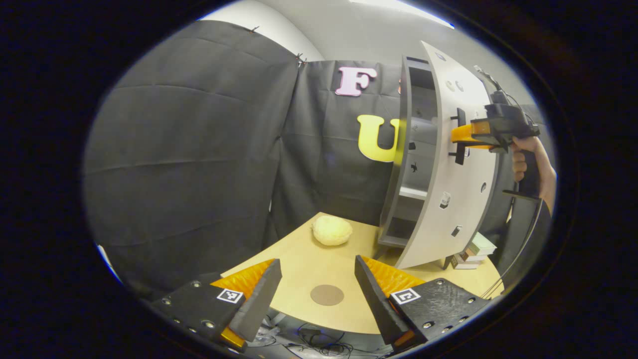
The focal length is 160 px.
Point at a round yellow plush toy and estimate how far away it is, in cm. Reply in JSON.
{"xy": [331, 227], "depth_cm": 68.9}
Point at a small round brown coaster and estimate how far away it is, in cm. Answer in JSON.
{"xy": [326, 294], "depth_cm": 38.4}
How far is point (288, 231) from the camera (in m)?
1.195
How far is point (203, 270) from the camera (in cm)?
69.7
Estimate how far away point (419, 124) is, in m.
0.630
